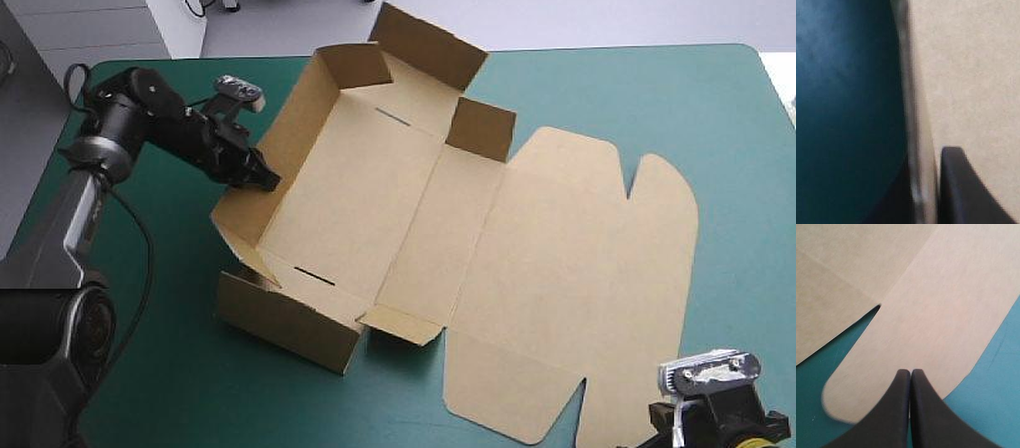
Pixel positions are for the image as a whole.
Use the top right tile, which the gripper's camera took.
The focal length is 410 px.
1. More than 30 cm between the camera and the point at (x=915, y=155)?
nope
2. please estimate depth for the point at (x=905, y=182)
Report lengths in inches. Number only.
3.8
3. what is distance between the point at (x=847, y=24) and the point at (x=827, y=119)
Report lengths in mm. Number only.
50
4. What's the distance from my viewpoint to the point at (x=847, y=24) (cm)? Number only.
21.5
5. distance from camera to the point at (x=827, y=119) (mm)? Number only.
216
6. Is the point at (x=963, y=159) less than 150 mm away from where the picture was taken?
yep
